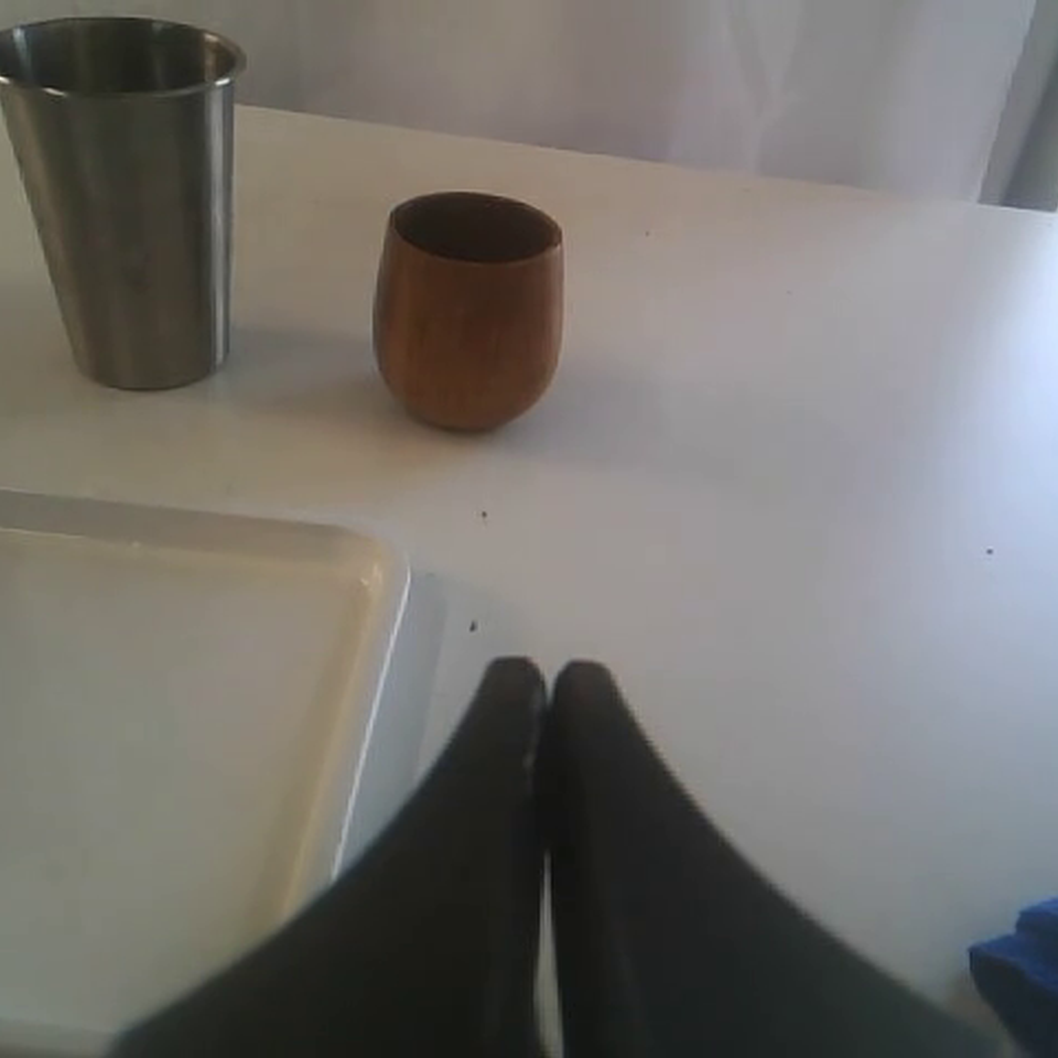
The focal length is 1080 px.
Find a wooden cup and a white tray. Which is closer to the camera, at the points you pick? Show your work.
Wooden cup: pixel (468, 303), depth ≈ 39.4 cm
White tray: pixel (106, 706), depth ≈ 31.2 cm
Compare the depths: 31.2 < 39.4
Closer to the camera: white tray
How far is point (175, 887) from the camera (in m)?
0.268
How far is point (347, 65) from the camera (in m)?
0.743
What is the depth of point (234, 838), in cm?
28.0
